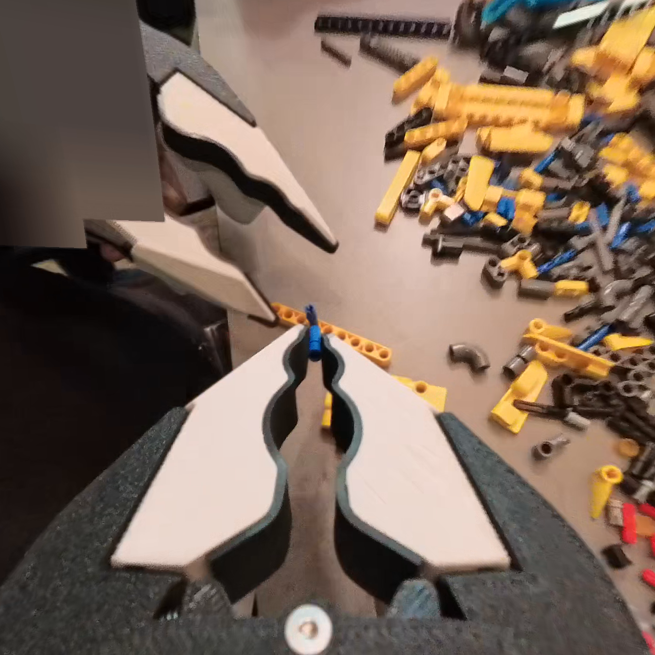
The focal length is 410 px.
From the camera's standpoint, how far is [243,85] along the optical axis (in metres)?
0.328

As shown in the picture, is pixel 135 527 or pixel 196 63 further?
pixel 196 63

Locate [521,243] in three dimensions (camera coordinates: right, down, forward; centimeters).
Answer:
(10.6, -4.3, 23.4)

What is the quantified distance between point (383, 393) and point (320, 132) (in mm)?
246

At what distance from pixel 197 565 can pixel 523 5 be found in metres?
0.405

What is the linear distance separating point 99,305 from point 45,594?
25.0cm

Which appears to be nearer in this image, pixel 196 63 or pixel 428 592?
pixel 428 592

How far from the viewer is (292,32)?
353 millimetres

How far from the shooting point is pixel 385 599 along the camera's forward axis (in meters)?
0.071

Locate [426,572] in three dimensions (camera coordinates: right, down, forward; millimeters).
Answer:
(15, 39, 60)

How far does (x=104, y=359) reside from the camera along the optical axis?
0.246 meters

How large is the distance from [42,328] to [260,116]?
0.205 meters

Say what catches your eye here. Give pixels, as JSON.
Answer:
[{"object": "blue pin", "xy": [312, 342]}]

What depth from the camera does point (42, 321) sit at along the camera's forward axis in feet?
0.757

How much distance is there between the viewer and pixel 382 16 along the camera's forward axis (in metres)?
0.337

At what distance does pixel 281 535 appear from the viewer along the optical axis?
70mm

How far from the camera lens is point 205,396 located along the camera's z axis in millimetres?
98
